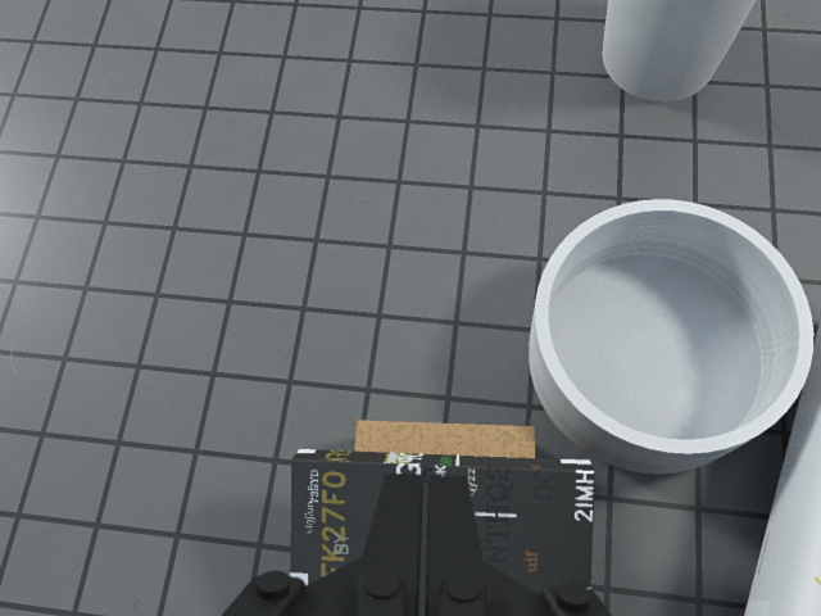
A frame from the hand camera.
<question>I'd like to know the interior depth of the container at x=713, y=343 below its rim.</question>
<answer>3.7 centimeters</answer>
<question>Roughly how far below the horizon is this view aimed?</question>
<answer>68°</answer>
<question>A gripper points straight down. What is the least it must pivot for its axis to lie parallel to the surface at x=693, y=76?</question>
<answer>5°</answer>
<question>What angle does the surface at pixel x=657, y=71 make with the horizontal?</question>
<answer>86°</answer>
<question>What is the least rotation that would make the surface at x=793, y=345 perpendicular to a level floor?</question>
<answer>2°</answer>
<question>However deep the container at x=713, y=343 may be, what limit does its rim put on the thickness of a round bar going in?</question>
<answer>8.6 centimeters</answer>
